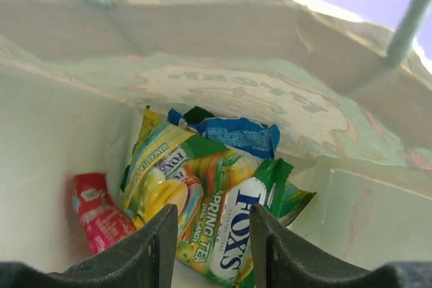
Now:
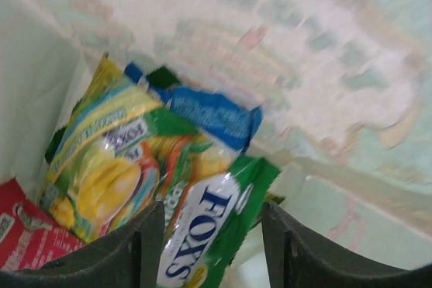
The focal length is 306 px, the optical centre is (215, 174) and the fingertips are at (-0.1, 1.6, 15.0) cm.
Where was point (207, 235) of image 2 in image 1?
[247, 230]
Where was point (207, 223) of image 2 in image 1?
[245, 219]
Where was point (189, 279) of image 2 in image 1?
[242, 269]
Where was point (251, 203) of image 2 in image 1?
[276, 199]
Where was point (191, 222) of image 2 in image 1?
[231, 221]
